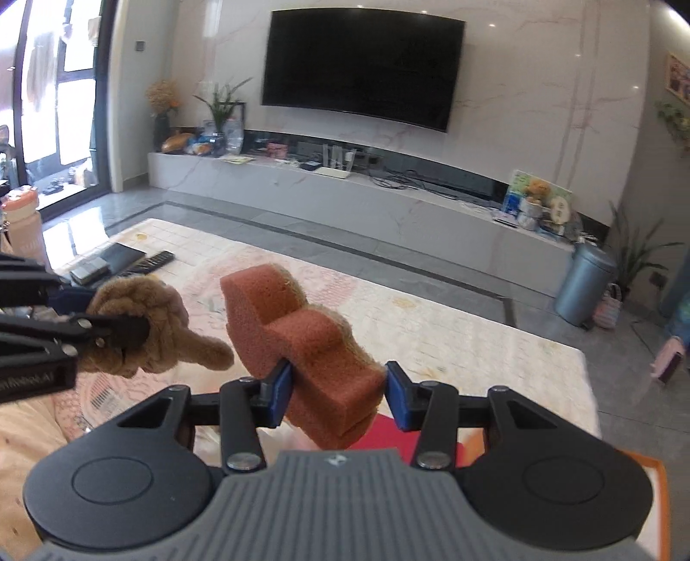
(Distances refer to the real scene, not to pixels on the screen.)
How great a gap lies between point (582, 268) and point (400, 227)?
1027 mm

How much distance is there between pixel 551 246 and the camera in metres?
1.461

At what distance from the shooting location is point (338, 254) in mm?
1640

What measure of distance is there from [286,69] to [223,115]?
57.4 cm

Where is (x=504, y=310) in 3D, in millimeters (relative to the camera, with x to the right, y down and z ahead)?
(801, 94, 1439)

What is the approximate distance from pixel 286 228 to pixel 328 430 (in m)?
1.781

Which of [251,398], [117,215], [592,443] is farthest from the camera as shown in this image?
[117,215]

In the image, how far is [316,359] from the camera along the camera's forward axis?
0.121 m

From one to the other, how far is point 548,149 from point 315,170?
54.98 inches

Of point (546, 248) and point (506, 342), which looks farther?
point (546, 248)

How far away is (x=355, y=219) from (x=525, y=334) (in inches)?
53.59

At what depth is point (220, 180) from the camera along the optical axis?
6.651ft

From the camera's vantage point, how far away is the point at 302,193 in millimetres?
1864

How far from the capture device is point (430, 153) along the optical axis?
1720 mm

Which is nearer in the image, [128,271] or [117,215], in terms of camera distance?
[128,271]

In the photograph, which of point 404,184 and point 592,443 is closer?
point 592,443

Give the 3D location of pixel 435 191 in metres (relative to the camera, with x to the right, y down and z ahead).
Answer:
(0.563, -0.590, 1.803)

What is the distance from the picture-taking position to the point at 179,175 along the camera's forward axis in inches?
84.05

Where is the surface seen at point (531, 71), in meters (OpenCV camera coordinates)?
(1.048, -1.203, 1.237)

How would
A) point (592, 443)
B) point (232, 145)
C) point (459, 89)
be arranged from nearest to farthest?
point (592, 443), point (459, 89), point (232, 145)

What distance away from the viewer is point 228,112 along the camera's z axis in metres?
1.924

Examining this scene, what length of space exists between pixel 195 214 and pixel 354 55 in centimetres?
136.6

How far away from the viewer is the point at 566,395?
17.96 inches
